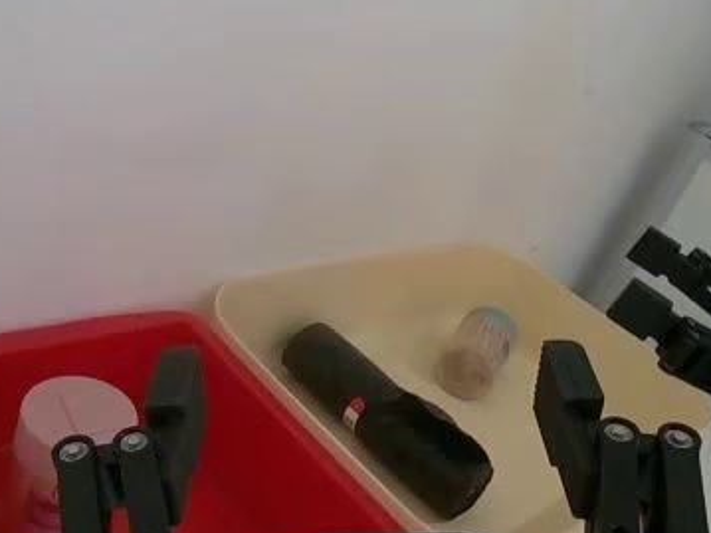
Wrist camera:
point x=105, y=222 distance from the small jar at x=480, y=347:
0.352 metres.
sensor-to-point x=331, y=139 distance:
0.502 metres.
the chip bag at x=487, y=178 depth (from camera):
Not in frame.
front-most of point x=26, y=460, point x=389, y=329:
Point x=26, y=460.
